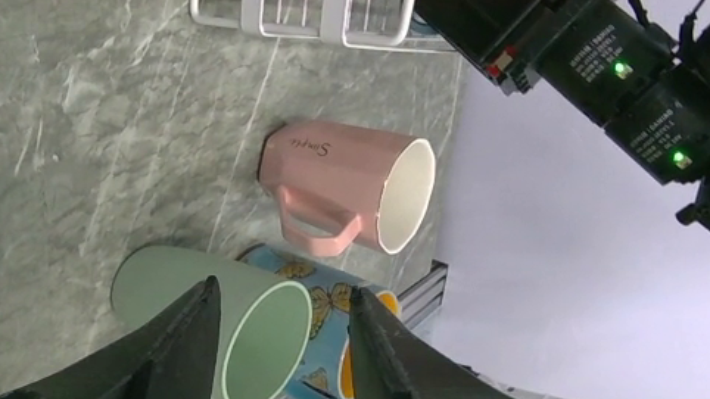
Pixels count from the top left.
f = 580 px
From the end effector fingertips to the blue butterfly mug located at (x=313, y=371) it is 26.1cm.
From the end effector fingertips to the pale pink mug located at (x=346, y=180) it is 23.5cm.
From the end effector fingertips to the mint green cup located at (x=170, y=280) it is 18.8cm.
